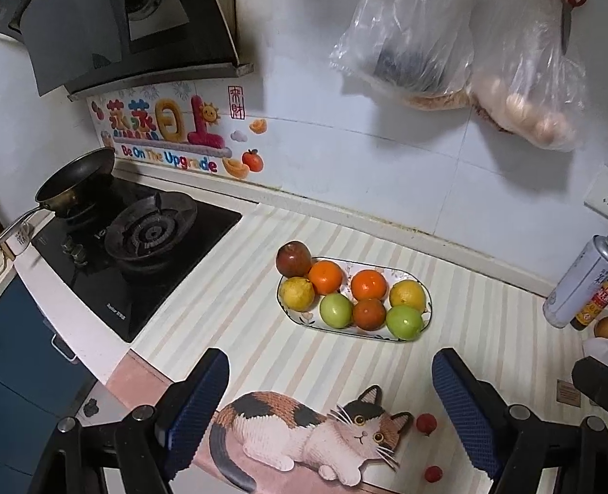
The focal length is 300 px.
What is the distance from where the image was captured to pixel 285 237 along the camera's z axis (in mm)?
664

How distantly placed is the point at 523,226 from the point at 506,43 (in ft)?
1.192

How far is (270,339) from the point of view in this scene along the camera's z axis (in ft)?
1.597

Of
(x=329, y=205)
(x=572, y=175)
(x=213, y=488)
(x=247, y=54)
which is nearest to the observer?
(x=572, y=175)

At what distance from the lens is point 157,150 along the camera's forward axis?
32.92 inches

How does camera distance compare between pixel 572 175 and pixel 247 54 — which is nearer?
pixel 572 175

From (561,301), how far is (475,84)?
457 millimetres

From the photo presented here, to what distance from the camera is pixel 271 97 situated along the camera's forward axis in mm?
558

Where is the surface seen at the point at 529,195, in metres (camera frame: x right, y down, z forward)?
(0.408, -0.105, 0.426)

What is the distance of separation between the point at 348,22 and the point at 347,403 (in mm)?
612

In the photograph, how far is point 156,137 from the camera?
797 millimetres

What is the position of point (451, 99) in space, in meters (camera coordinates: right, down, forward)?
(0.214, -0.225, 0.367)

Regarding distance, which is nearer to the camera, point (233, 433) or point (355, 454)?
point (355, 454)

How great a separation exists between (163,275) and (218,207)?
24.2cm

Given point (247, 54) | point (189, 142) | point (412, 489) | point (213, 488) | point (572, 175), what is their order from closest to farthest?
point (412, 489)
point (572, 175)
point (247, 54)
point (189, 142)
point (213, 488)

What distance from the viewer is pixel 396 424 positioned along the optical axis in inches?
14.60

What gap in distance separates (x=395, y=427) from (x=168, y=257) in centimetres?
56.8

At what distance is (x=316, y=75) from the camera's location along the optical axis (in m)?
0.484

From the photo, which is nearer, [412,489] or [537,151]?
[412,489]

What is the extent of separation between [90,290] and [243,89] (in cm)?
56.5

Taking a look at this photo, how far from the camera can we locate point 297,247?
521mm

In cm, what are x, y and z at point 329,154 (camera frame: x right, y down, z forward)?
(5.0, -19.1, 59.1)

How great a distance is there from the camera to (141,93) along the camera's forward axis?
0.700 m
